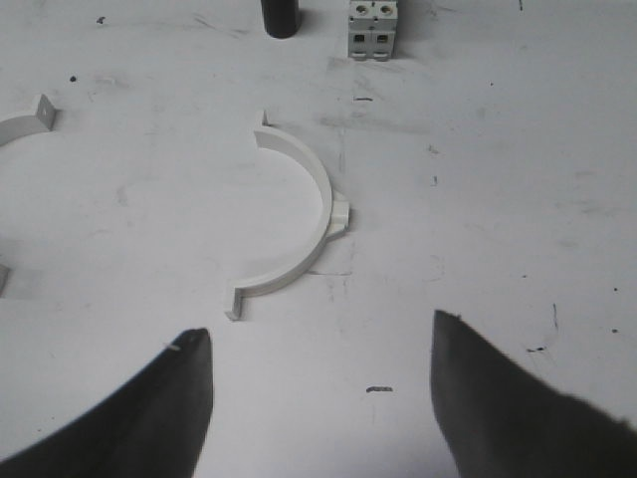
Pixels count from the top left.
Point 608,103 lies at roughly 37.5 cm from the camera.
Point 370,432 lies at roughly 28.3 cm from the camera.
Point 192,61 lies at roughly 40.5 cm from the camera.
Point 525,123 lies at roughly 36.9 cm from the camera.
